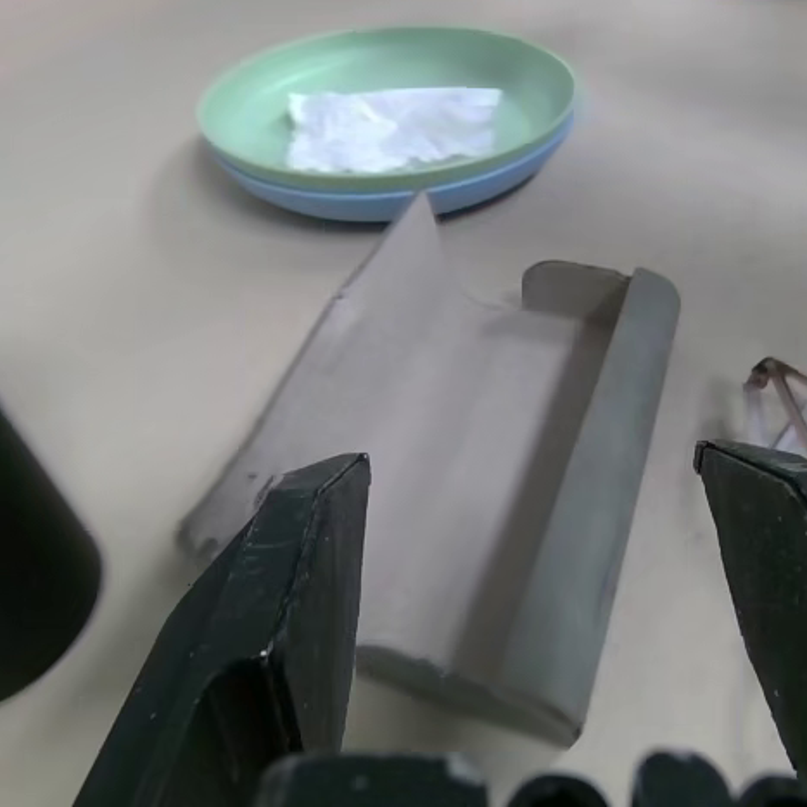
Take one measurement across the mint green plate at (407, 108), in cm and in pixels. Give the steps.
True size ≈ 18.6 cm
Opposite edges: (199, 119), (572, 100)
Size in the image = √((572 − 199)² + (119 − 100)²) = 373 px
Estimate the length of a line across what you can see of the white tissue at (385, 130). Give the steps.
True size ≈ 10.4 cm
Opposite edges: (293, 134), (491, 126)
Size in the image = √((491 − 293)² + (134 − 126)²) = 198 px
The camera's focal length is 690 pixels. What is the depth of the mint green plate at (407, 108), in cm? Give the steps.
Distance = focal length × true size / size in the image = 690 × 18.6 / 373 = 34.4 cm
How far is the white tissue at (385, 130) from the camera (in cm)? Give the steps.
Distance = focal length × true size / size in the image = 690 × 10.4 / 198 = 36.2 cm
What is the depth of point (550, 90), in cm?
36.0
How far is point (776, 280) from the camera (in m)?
0.281
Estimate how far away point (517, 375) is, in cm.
25.0
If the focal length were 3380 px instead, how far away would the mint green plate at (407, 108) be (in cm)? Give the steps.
Distance = focal length × true size / size in the image = 3380 × 18.6 / 373 = 168.5 cm
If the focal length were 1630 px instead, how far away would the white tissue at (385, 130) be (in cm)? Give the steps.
Distance = focal length × true size / size in the image = 1630 × 10.4 / 198 = 85.6 cm
